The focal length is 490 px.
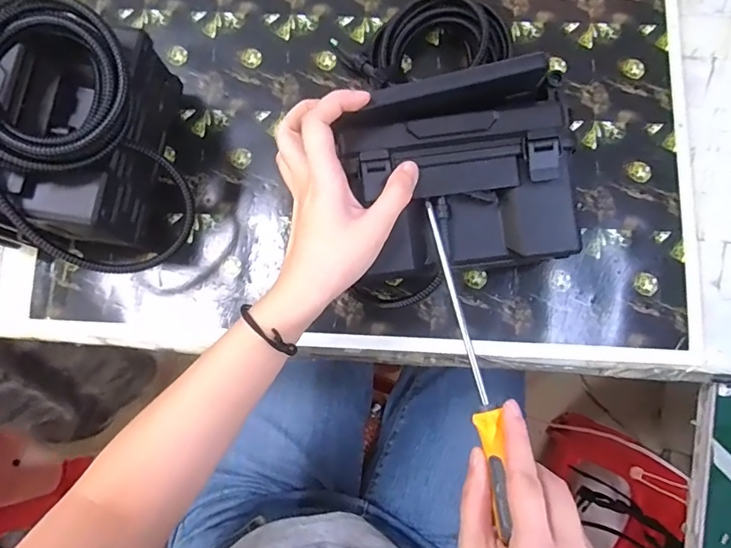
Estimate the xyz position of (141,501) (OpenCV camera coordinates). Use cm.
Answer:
(-14.6, 14.9, 32.5)

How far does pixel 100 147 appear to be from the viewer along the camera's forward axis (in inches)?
13.54

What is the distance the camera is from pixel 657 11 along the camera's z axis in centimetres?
47.4

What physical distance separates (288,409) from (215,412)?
0.230 meters

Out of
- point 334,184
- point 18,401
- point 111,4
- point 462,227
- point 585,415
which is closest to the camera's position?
point 334,184

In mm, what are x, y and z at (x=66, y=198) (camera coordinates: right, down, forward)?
(-216, -55, 358)

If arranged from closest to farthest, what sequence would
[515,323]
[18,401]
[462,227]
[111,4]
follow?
[462,227], [515,323], [111,4], [18,401]

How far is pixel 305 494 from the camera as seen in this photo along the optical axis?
1.758 ft

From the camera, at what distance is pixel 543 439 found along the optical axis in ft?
3.482

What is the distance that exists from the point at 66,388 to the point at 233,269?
46.2 centimetres

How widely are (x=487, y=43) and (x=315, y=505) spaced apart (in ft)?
1.603

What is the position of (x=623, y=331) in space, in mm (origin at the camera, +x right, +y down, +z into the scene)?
(221, 49, 422)

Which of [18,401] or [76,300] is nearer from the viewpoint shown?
[76,300]

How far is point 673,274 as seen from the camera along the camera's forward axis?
1.398ft

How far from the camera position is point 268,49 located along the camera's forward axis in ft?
1.568

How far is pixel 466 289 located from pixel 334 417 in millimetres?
243

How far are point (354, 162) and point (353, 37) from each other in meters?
0.208

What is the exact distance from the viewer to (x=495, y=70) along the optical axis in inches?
13.11

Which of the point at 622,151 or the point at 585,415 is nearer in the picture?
the point at 622,151

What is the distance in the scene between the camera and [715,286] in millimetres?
424

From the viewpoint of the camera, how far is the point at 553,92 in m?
0.361

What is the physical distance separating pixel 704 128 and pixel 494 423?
35.5 cm

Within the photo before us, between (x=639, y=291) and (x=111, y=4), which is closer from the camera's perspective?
(x=639, y=291)
